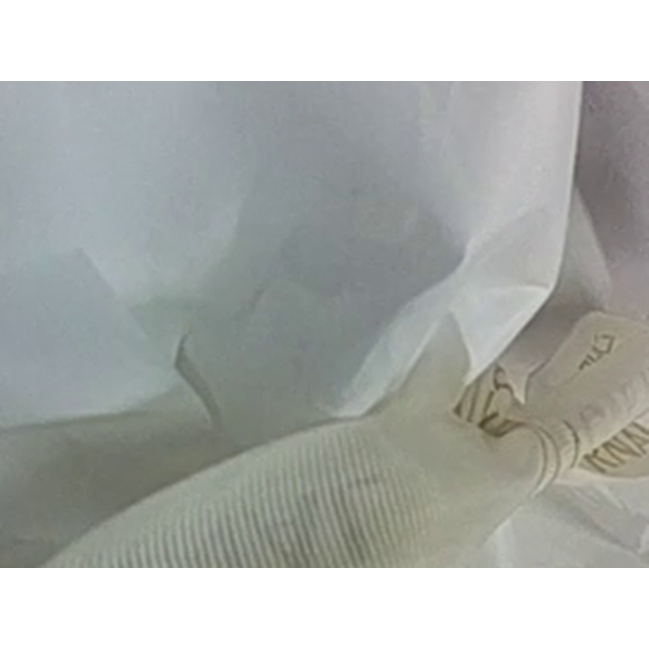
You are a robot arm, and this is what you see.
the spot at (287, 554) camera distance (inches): 4
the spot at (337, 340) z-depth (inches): 4
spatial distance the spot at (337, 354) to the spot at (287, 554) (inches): 1
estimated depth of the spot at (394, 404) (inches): 4
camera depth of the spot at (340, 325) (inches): 4
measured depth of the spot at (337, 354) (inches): 4
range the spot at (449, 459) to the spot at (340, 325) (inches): 1
